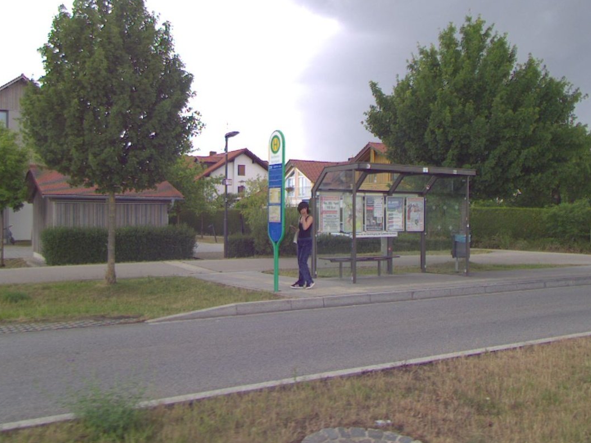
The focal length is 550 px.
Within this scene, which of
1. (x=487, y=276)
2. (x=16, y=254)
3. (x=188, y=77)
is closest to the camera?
(x=188, y=77)

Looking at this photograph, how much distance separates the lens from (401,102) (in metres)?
15.8

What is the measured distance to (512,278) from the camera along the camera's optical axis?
12818mm

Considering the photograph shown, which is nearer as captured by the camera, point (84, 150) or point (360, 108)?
point (84, 150)

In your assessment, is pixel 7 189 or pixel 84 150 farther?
pixel 7 189

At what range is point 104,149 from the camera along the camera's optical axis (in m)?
10.6

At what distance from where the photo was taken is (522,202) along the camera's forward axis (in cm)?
3073

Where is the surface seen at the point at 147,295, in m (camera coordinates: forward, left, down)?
(10.75, 2.94, 1.42)

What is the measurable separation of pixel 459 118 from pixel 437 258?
425cm

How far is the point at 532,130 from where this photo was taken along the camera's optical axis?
15.2 meters

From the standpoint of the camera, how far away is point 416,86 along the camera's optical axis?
55.6ft

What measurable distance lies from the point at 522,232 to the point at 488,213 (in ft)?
6.33

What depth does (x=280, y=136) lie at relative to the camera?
406 inches

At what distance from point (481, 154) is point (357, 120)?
364cm

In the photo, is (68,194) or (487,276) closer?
(487,276)

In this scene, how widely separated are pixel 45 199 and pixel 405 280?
13587mm

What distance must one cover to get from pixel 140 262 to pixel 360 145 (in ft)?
120

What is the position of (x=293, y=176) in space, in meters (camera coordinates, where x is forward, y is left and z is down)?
(58.28, 0.37, -4.54)

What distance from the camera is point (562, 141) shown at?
1557cm

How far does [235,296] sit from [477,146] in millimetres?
8663

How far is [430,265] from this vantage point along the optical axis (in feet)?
54.7

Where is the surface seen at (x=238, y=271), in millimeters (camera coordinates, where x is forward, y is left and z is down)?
(13653, 1431, 1190)

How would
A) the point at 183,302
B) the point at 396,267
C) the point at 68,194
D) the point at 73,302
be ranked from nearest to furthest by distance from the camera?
the point at 183,302 → the point at 73,302 → the point at 396,267 → the point at 68,194
